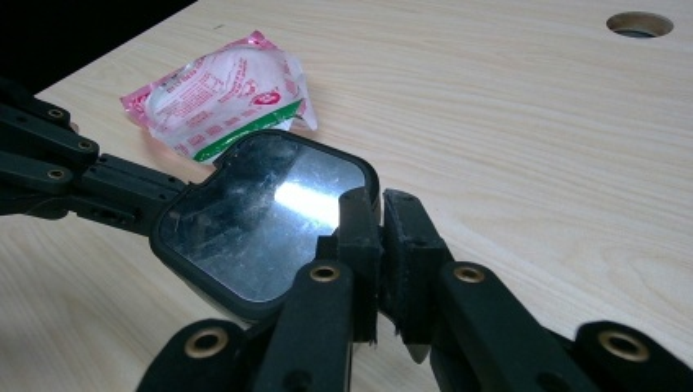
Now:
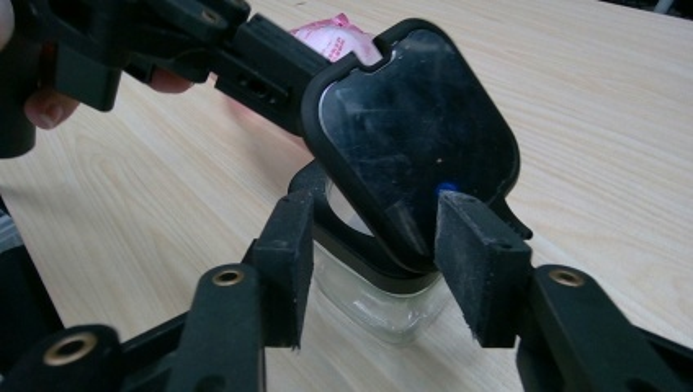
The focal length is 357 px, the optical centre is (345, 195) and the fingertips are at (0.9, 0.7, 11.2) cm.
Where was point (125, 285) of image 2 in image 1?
[34, 365]
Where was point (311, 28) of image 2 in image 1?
[217, 53]
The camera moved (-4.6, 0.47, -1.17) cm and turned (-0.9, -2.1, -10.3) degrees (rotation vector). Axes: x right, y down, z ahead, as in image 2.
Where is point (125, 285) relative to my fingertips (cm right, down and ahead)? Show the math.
Match in image 1: (34, 365)
Lens distortion: small
With the camera's turn undone = (34, 365) rotated by (0.9, 2.1, 10.3) degrees = (34, 298)
Parallax in x = 34 - 125 = -91 px
Pixels from centre = 34 - 345 = -311 px
Depth = (focal length · move right - pixels from centre · move ahead) / parallax = (357 · (-4.6) - (-311) · (-1.17)) / (-91) = (-1642.2 - 363.87) / (-91) = -2006.07 / (-91) = 22.0 cm
Right of the camera ≈ -13.8 cm
Down from the camera ≈ 5.6 cm
From the fingertips = (right, down, depth) - fingertips = (-13.8, 5.6, 22.0) - (0.9, 0.7, 11.2) = (-14.7, 4.9, 10.8) cm
Would the fingertips close on that exact spot? no
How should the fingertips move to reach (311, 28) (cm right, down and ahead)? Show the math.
Match in image 1: (217, 53)
Lens distortion: small
With the camera's turn undone = (217, 53) rotated by (0.9, 2.1, 10.3) degrees = (258, 29)
Parallax in x = 258 - 311 = -53 px
Pixels from centre = 258 - 345 = -87 px
Depth = (focal length · move right - pixels from centre · move ahead) / parallax = (357 · (-4.6) - (-87) · (-1.17)) / (-53) = (-1642.2 - 101.79) / (-53) = -1743.99 / (-53) = 32.9 cm
Right of the camera ≈ -3.2 cm
Down from the camera ≈ -15.5 cm
From the fingertips = (right, down, depth) - fingertips = (-3.2, -15.5, 32.9) - (0.9, 0.7, 11.2) = (-4.1, -16.2, 21.7) cm
Would the fingertips close on that exact spot? no
